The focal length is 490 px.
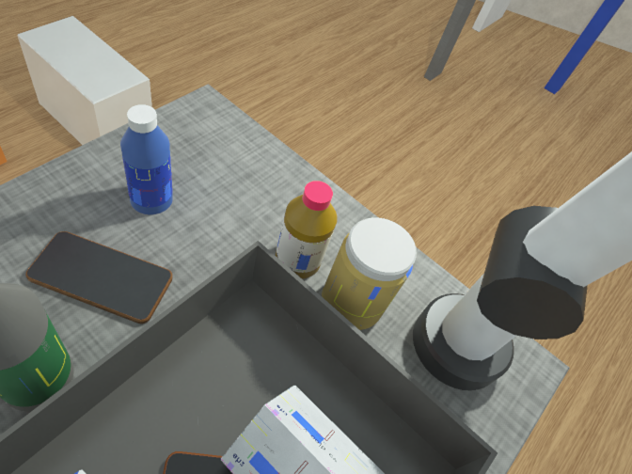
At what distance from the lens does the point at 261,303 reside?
0.561 metres

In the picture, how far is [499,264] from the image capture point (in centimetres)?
42.5

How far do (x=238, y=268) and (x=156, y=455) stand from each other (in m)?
0.196

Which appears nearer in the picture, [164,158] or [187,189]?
[164,158]

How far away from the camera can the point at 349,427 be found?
0.499 meters

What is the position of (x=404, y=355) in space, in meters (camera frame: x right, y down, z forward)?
(0.100, 0.134, 0.562)

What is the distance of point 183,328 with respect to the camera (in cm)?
50.9

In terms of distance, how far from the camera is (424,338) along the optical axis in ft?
1.785

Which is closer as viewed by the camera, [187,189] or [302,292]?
[302,292]

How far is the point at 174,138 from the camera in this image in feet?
2.258

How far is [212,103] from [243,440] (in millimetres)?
517

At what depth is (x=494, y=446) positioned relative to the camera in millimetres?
523

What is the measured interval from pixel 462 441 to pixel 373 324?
0.154 meters

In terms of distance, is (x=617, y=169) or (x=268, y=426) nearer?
(x=617, y=169)

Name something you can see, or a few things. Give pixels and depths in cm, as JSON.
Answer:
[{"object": "bottle", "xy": [147, 162], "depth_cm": 53.0}, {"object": "phone", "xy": [101, 276], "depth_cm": 53.3}]

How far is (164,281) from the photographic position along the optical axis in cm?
54.5

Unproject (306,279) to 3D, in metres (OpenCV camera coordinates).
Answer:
(-0.012, 0.052, 0.595)

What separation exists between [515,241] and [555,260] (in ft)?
0.142
